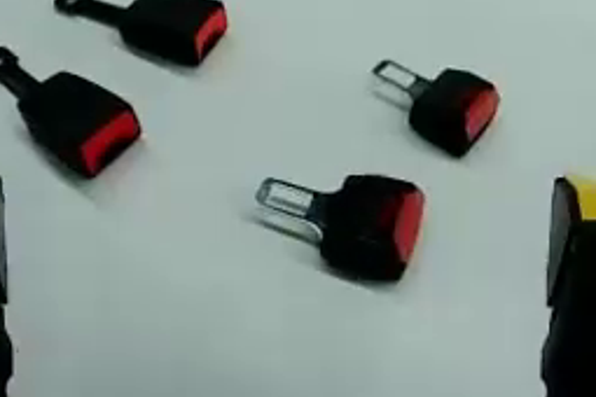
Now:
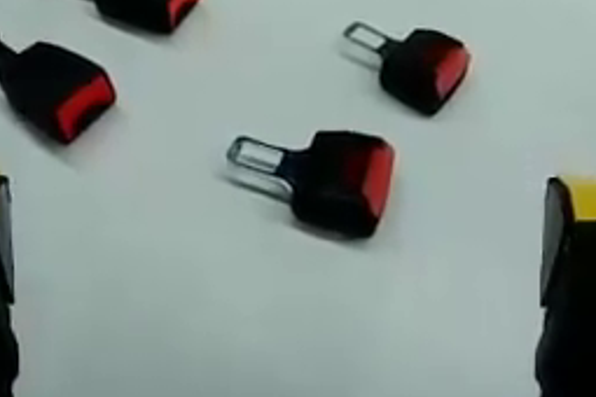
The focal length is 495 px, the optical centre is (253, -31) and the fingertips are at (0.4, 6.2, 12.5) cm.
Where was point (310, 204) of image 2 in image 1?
[339, 248]
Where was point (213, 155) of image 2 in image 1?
[242, 196]
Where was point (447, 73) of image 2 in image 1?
[476, 116]
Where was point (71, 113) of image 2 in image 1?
[95, 148]
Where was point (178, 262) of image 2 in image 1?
[205, 304]
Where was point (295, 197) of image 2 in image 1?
[324, 240]
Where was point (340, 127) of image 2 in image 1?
[370, 170]
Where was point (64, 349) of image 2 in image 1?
[74, 372]
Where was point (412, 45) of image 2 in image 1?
[442, 85]
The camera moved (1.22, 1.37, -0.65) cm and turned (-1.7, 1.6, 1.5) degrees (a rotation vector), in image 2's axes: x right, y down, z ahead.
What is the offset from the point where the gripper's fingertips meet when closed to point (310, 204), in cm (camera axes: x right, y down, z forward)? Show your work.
Match in image 1: (339, 248)
Lens distortion: too large to triangulate
Estimated depth ≈ 23.4 cm
Right of the camera ≈ 2.9 cm
Down from the camera ≈ 12.2 cm
Offset = (right, down, depth) - fingertips = (2.9, 12.2, 23.4) - (0.4, 6.2, 12.5) = (2.5, 6.0, 10.9) cm
Would the fingertips close on that exact spot? no
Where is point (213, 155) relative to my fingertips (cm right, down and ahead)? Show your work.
Match in image 1: (242, 196)
Lens distortion: too large to triangulate
Estimated depth ≈ 28.0 cm
Right of the camera ≈ -2.4 cm
Down from the camera ≈ 11.1 cm
Offset = (right, down, depth) - fingertips = (-2.4, 11.1, 28.0) - (0.4, 6.2, 12.5) = (-2.8, 4.9, 15.5) cm
Would the fingertips close on that exact spot? no
